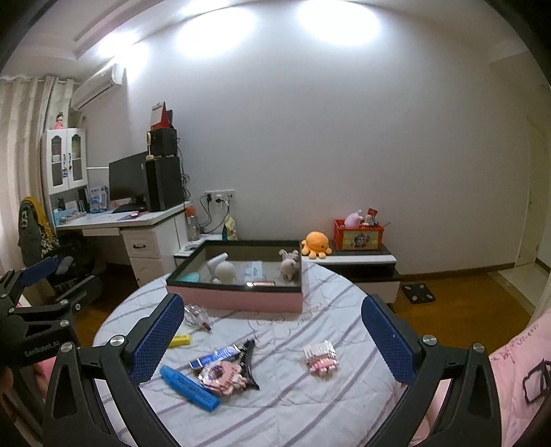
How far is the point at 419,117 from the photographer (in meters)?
1.137

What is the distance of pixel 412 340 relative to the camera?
0.201 ft

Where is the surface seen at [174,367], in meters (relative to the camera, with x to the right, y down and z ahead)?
(-0.142, 0.194, 0.246)

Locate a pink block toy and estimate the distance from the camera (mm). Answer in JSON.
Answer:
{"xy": [322, 358], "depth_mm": 245}

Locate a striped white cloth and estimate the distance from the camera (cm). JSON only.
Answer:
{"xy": [293, 406], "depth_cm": 19.1}

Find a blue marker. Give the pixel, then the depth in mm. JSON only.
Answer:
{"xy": [189, 383], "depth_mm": 210}

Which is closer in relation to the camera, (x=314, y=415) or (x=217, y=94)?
(x=314, y=415)

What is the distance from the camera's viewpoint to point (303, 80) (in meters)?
1.194

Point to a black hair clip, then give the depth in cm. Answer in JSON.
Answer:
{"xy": [247, 361], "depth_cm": 26.0}

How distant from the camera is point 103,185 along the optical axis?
1.671 metres

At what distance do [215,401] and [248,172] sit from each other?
1.432 m

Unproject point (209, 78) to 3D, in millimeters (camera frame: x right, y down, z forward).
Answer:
(-471, -1209, 1250)

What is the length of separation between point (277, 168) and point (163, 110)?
0.929 meters

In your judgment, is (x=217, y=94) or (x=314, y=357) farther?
(x=217, y=94)

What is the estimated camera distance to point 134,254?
46.72 inches

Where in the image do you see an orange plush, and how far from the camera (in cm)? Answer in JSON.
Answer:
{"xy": [315, 244], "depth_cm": 125.7}

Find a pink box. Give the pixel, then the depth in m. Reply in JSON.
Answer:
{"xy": [238, 299], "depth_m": 0.377}

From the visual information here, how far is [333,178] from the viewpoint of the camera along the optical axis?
1.401m

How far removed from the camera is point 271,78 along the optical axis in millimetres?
1213

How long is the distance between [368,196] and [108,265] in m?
2.846

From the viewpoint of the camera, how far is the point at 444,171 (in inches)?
48.48

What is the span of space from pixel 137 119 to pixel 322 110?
1559mm

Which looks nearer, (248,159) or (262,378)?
(262,378)
